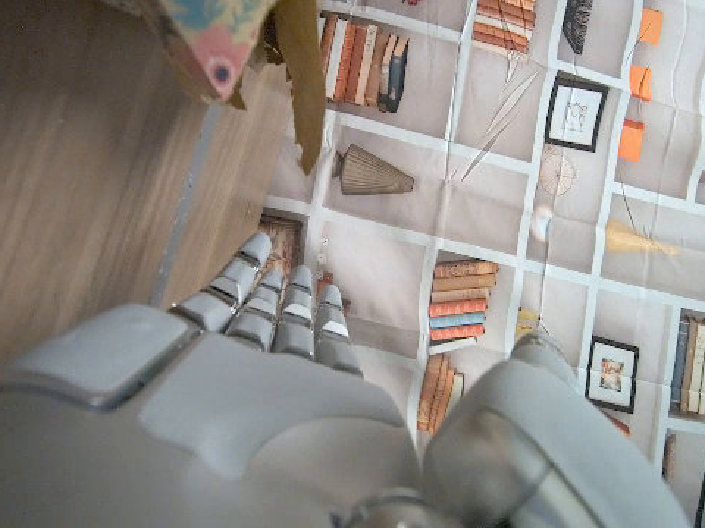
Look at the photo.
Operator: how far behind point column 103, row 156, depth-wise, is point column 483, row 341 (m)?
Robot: roughly 0.406 m
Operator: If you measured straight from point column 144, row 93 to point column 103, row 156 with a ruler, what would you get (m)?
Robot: roughly 0.039 m
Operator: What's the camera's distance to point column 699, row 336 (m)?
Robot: roughly 0.606 m
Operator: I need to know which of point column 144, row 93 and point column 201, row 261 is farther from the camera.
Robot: point column 201, row 261
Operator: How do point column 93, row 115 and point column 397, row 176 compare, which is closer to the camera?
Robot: point column 93, row 115
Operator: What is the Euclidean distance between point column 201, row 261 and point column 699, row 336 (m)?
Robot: roughly 0.829 m
